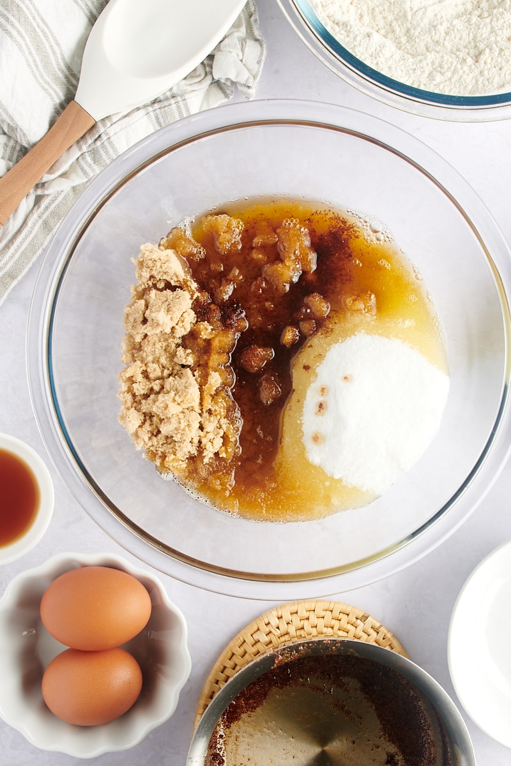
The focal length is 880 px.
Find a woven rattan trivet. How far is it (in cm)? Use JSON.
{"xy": [292, 632], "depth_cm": 48.5}
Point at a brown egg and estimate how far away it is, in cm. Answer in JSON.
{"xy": [95, 608], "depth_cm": 45.3}
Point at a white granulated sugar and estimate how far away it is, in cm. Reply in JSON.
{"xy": [372, 410], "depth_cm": 44.5}
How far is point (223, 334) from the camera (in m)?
0.45
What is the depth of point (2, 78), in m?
0.45
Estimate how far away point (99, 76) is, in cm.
45.2
